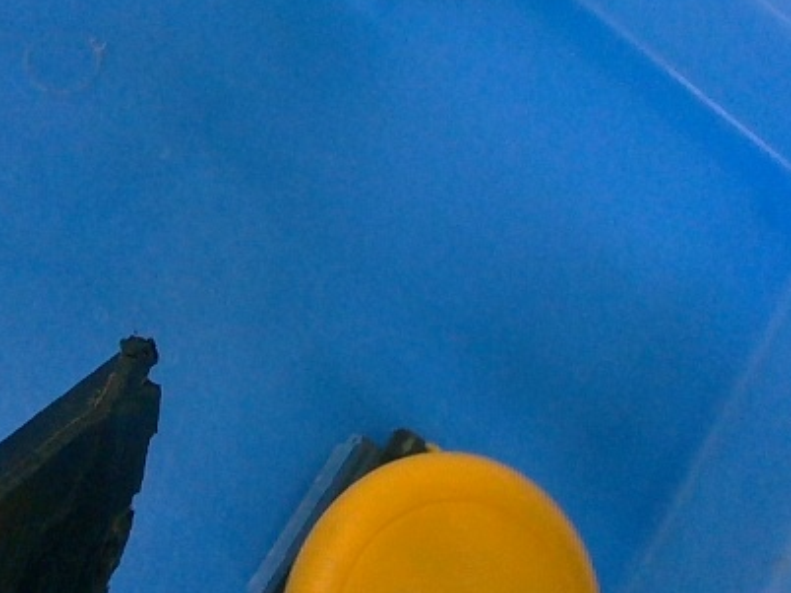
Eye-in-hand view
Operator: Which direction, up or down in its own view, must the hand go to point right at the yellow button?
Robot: Down.
